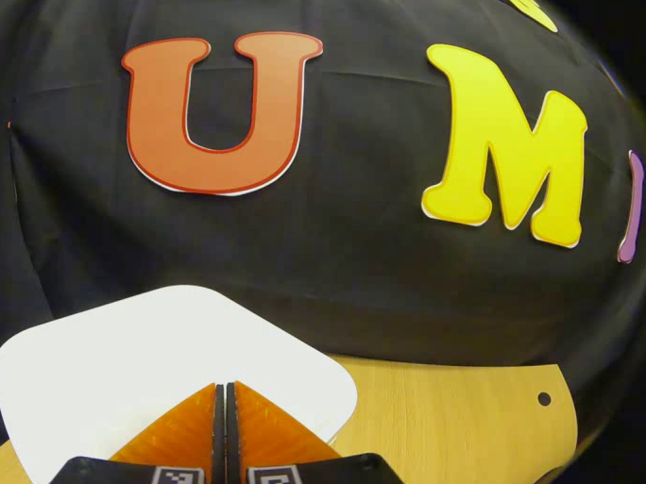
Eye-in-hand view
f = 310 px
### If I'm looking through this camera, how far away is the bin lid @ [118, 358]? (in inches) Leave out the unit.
5.9

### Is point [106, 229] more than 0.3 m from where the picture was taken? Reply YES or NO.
YES

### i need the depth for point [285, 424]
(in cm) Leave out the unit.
10.0

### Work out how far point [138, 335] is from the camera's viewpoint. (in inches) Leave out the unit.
6.8

